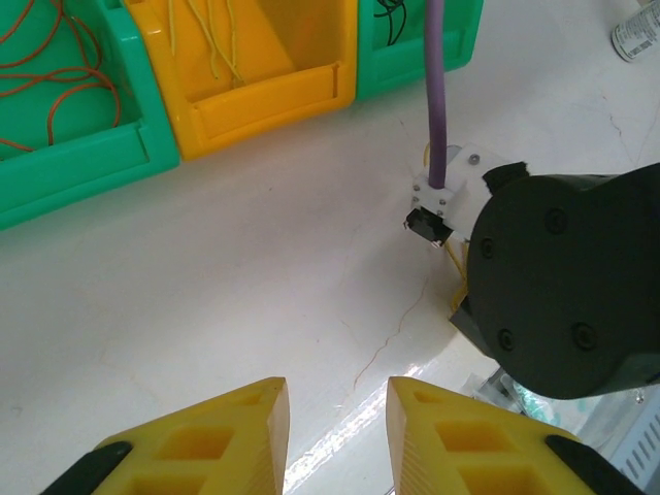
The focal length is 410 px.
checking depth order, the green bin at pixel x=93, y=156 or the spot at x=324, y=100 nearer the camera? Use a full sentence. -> Between the green bin at pixel x=93, y=156 and the spot at x=324, y=100, the lens is nearest to the green bin at pixel x=93, y=156.
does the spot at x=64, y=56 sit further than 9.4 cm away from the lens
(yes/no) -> yes
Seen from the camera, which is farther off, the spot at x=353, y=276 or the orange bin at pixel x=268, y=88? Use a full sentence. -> Between the spot at x=353, y=276 and the orange bin at pixel x=268, y=88, the more distant from the lens is the spot at x=353, y=276.
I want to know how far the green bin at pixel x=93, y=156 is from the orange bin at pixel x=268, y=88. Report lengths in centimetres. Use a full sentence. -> The actual distance between the green bin at pixel x=93, y=156 and the orange bin at pixel x=268, y=88 is close to 9.7 cm.
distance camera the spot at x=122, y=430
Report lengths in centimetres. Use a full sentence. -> From where the picture was taken, the spot at x=122, y=430 is about 20.3 cm away.
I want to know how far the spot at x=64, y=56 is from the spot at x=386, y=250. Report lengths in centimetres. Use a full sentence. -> The 3D distance between the spot at x=64, y=56 and the spot at x=386, y=250 comes to 22.9 cm.
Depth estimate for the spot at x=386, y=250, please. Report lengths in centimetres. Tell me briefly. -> The depth of the spot at x=386, y=250 is 28.6 cm.
